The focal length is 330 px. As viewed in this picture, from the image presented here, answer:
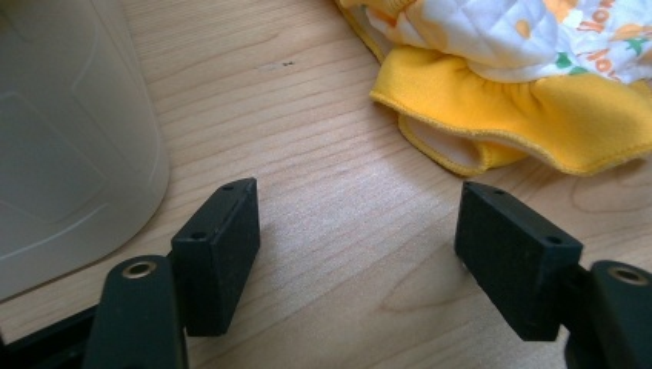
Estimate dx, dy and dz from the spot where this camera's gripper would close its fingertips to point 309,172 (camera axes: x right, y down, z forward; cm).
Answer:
(-1.5, -1.2, 0.6)

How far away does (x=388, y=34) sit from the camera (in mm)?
127

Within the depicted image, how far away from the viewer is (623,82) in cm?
11.9

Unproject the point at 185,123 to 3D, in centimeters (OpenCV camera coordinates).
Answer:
(-5.5, -2.4, 13.0)

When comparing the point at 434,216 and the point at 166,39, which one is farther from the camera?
the point at 166,39

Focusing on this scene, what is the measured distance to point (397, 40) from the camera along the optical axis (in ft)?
0.406

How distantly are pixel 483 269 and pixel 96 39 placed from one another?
10.2 cm

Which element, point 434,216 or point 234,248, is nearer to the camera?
point 234,248

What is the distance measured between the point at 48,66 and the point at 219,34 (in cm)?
10.7

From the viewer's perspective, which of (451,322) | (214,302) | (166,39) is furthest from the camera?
(166,39)

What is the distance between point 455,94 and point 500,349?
8.1 centimetres

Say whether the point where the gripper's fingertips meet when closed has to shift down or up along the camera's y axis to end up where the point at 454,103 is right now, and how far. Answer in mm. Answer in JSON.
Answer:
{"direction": "up", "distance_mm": 35}

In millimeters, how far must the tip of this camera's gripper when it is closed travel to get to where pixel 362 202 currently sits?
3

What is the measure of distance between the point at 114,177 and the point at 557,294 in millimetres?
105

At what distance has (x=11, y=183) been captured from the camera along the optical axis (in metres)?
0.069

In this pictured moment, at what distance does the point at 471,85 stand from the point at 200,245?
105 mm

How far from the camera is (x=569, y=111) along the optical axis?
0.100 m

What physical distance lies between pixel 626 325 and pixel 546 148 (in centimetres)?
6.8

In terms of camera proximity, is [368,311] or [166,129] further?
[166,129]

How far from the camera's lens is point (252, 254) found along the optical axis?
0.302ft

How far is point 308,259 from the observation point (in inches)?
4.07

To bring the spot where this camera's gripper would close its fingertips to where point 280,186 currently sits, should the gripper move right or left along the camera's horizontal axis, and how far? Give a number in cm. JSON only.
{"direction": "left", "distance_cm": 2.5}

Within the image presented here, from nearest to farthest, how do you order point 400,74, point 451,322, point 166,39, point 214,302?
point 214,302 < point 451,322 < point 400,74 < point 166,39

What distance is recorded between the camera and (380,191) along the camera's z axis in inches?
4.55

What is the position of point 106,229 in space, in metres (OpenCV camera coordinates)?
(-0.063, 0.013, 0.095)

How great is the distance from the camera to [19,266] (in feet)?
0.290

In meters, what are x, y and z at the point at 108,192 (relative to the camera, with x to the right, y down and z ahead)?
(-0.058, 0.002, 0.088)
